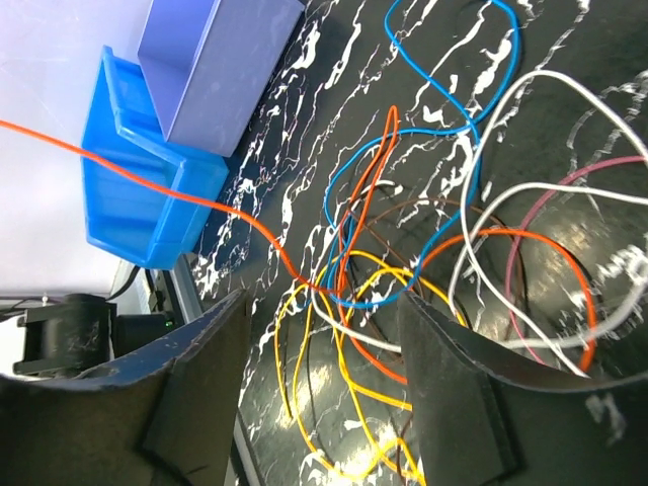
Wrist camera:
Which vertical rule-of-thirds line is the lilac plastic bin at 208,53 nearer to: left or right?
A. left
B. right
Answer:
A. left
Would pulling the blue bin at 145,227 to the left bring it closer to the centre of the photo?
A. no
B. yes
Answer:
A. no
